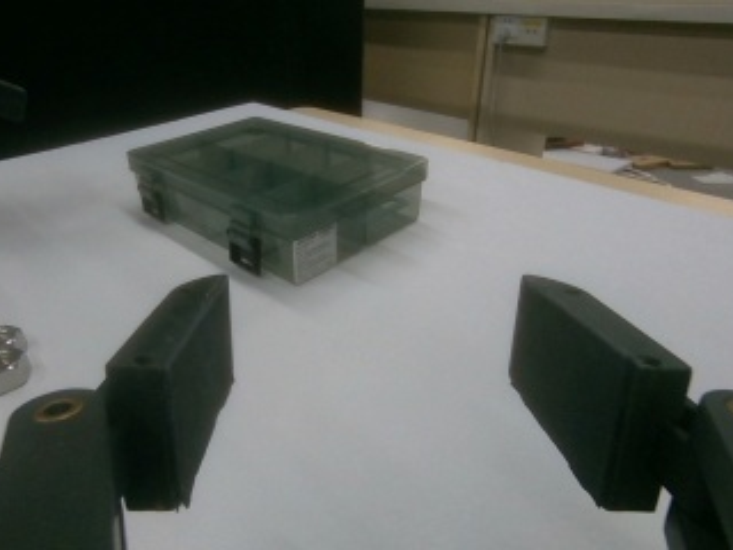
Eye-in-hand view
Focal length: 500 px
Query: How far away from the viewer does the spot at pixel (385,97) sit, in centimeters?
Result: about 201.7 cm
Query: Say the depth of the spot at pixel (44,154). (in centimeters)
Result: about 50.0 cm
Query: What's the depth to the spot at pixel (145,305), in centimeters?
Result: about 27.9 cm
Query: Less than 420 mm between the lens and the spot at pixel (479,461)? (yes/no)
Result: yes
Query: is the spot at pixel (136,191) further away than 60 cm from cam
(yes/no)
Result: no
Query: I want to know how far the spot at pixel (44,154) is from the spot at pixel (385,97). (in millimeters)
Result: about 1680 mm
